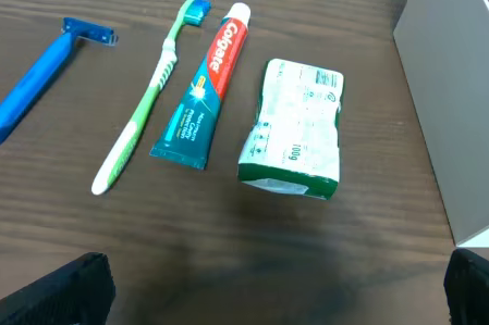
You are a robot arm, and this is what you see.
**Do you know how far the fingertips are from the toothpaste tube?
A: 56.4 centimetres
B: 105.6 centimetres
C: 30.2 centimetres
D: 16.1 centimetres**
D

**Along the hand's own axes, what displacement gets it to the blue razor?
A: 15.6 centimetres to the right, then 0.7 centimetres up, then 15.2 centimetres forward
B: 15.6 centimetres to the left, then 0.7 centimetres up, then 15.2 centimetres forward**
B

**The gripper must shift which way to line up with the green toothbrush, left or right?
A: left
B: right**
A

**whats the distance to the green-white packet from the gripper fingers
A: 12.1 centimetres
B: 7.2 centimetres**
A

**how far away is the green toothbrush from the camera in this shot
A: 23.0 centimetres
B: 15.6 centimetres**
A

